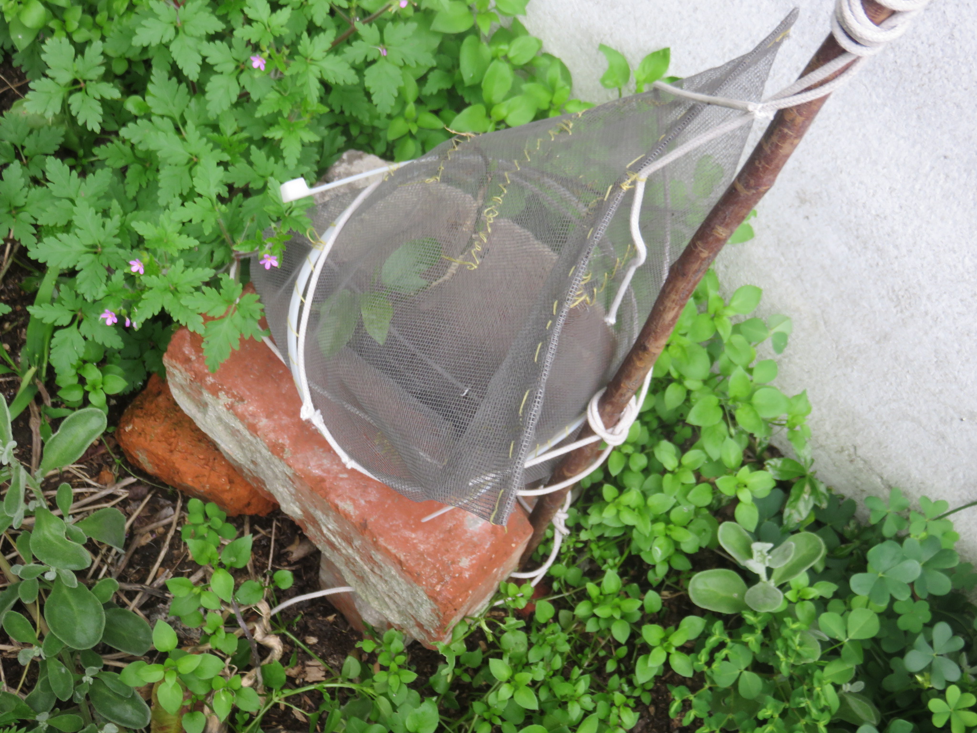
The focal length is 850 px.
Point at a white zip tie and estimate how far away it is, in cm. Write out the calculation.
Position in the image: (305, 191)
Endpoints: (281, 193), (410, 161)
Apparent span = sqrt((410 - 281)**2 + (193 - 161)**2) = 133 px
Physical span ~ 6.7 cm
Depth = focal length * physical span / apparent span = 850 * 6.7 / 133 = 42.8 cm
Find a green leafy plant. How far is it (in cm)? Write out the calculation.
Position in the image: (758, 562)
Endpoints: (690, 597), (823, 540)
Apparent span = sqrt((823 - 690)**2 + (597 - 540)**2) = 145 px
Physical span ~ 8.6 cm
Depth = focal length * physical span / apparent span = 850 * 8.6 / 145 = 50.4 cm
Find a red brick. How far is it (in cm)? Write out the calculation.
Position in the image: (343, 497)
Endpoints: (167, 353), (481, 608)
Apparent span = sqrt((481 - 167)**2 + (608 - 353)**2) = 405 px
Physical span ~ 22.7 cm
Depth = focal length * physical span / apparent span = 850 * 22.7 / 405 = 47.6 cm
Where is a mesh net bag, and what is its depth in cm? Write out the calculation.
Position in the image: (494, 287)
Endpoints: (322, 428), (787, 26)
Apparent span = sqrt((787 - 322)**2 + (428 - 26)**2) = 615 px
Physical span ~ 28.3 cm
Depth = focal length * physical span / apparent span = 850 * 28.3 / 615 = 39.1 cm
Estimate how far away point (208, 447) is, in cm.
54.2
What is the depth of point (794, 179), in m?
0.515
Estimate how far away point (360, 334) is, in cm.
41.4
